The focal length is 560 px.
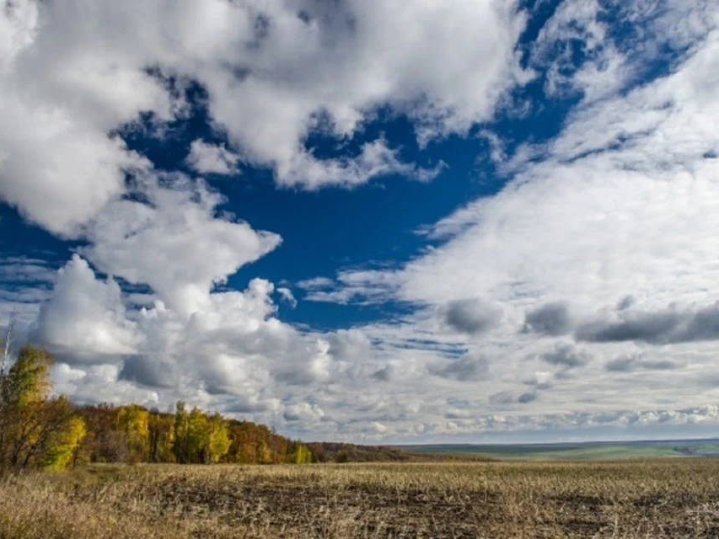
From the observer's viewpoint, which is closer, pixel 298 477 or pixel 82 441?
pixel 298 477

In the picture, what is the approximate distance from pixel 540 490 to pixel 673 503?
8.11m

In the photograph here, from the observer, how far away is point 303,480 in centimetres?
4368

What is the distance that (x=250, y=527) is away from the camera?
54.2 ft

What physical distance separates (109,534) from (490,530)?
36.7 feet

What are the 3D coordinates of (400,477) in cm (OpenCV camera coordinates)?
(327, 1643, 4396)

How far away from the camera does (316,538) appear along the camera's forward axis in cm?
1486

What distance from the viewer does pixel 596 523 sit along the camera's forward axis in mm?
19812

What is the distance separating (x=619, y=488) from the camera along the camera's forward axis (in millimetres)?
34345

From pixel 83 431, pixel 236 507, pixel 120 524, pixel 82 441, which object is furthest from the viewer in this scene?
pixel 82 441

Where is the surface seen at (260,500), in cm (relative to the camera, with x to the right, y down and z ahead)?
(-500, 1165, 2802)

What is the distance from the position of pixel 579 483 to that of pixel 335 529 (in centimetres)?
2726

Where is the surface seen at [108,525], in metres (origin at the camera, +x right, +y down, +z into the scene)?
(-5.52, 5.62, 12.25)

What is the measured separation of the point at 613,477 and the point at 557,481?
7811mm

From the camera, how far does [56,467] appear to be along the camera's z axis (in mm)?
45943

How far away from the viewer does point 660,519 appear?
69.3ft

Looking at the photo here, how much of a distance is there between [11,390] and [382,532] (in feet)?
101

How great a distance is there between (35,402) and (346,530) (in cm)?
3444

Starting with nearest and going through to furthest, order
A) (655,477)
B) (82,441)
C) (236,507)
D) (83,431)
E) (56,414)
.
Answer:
1. (236,507)
2. (56,414)
3. (655,477)
4. (83,431)
5. (82,441)

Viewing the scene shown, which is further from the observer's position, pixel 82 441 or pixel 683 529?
pixel 82 441

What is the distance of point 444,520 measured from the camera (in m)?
20.7

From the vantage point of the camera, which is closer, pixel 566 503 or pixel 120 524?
pixel 120 524

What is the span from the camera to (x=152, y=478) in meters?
41.1
